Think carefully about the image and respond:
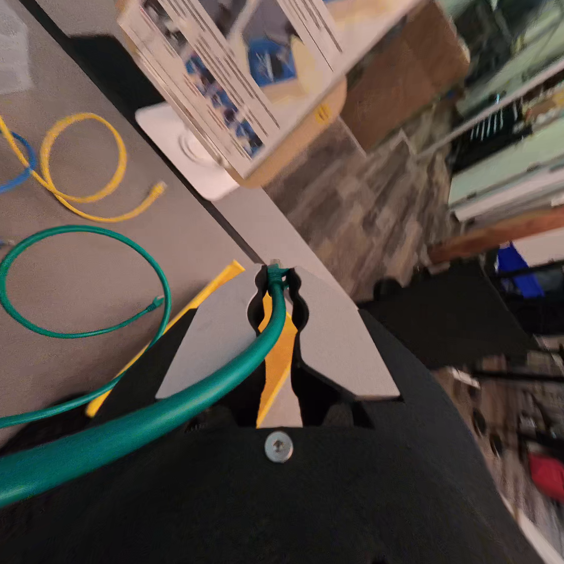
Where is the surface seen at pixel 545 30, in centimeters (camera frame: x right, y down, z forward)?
(435.0, -415.1, 391.3)

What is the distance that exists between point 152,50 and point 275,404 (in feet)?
2.22

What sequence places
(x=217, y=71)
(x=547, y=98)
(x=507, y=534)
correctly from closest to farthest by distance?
(x=507, y=534)
(x=217, y=71)
(x=547, y=98)

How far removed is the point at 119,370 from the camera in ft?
1.25

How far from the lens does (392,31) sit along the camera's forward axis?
4.01 metres

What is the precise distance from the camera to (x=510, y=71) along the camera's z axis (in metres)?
4.42

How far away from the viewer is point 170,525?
0.04m

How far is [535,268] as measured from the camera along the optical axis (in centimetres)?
134.7

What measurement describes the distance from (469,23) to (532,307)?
18.366 feet

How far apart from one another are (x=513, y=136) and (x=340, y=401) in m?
5.22

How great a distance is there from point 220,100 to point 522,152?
15.203ft

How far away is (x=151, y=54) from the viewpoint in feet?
1.21

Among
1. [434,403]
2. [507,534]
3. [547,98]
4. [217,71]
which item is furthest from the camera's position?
[547,98]

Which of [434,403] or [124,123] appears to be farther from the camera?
[124,123]

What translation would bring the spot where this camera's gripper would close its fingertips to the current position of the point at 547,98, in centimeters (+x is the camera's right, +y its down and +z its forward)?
(388.4, -266.7, 330.9)

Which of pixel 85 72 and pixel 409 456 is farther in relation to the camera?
pixel 85 72

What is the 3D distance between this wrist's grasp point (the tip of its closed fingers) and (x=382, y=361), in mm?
85

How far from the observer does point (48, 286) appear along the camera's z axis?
356 millimetres

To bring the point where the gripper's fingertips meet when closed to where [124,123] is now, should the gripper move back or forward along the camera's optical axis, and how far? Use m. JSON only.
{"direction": "forward", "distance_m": 0.329}

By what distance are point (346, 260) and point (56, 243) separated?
1.77 metres

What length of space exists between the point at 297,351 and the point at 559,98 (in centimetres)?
581.2

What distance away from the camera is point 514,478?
8.585ft

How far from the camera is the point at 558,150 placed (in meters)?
2.78

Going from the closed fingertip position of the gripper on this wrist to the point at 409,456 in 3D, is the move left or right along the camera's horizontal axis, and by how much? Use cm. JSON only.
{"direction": "right", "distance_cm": 2.8}

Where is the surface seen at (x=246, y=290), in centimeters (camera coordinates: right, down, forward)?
(-1.6, 0.4, 10.7)

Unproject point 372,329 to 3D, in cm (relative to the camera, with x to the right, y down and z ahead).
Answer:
(3.3, 1.7, 8.6)

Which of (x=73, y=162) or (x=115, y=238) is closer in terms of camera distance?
(x=115, y=238)
